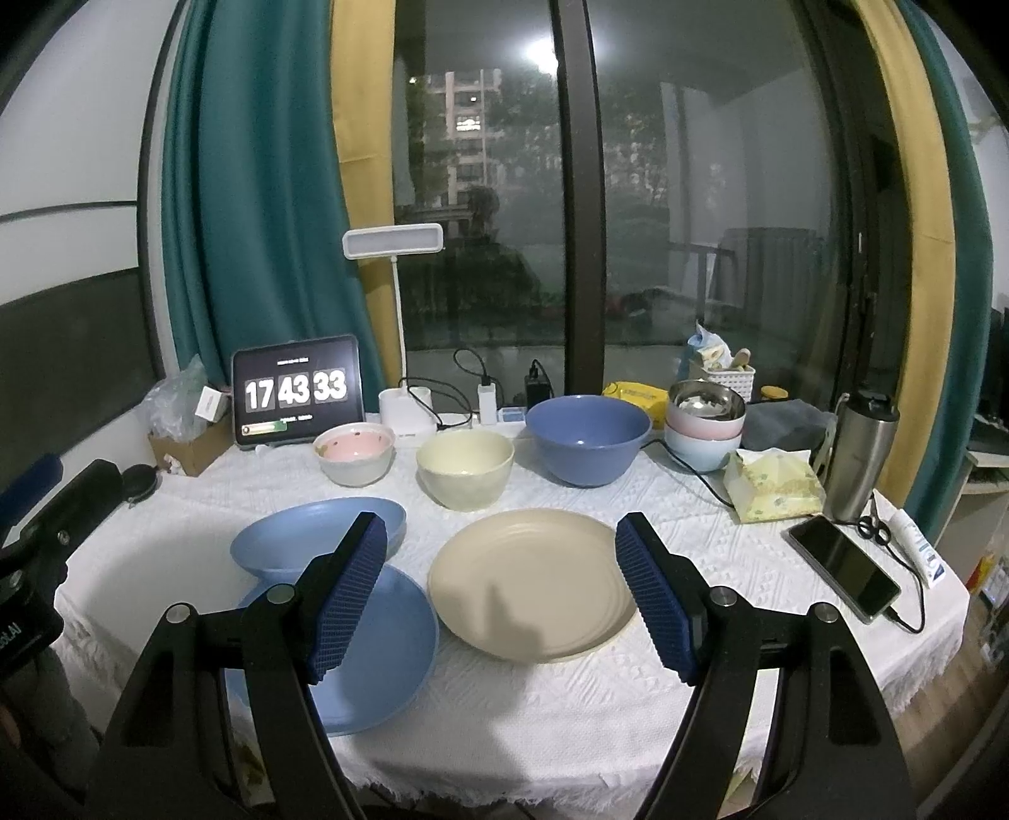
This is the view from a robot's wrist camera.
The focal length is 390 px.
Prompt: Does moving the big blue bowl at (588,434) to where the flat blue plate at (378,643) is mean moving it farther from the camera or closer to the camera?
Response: closer

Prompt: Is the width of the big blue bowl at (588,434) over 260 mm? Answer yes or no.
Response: No.

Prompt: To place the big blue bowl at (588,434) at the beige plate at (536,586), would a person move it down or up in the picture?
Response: down

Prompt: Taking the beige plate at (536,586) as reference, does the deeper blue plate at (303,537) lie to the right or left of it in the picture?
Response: left

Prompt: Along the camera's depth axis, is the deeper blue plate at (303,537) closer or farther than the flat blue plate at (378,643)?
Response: farther

